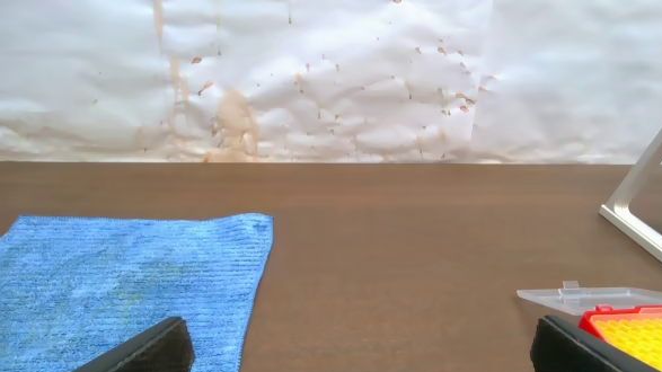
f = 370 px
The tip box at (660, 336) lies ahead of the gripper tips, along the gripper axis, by 12.2 centimetres.
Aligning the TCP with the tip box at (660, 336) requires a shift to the right.
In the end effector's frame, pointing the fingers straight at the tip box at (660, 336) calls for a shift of 20.1 centimetres right and 11.6 centimetres down.
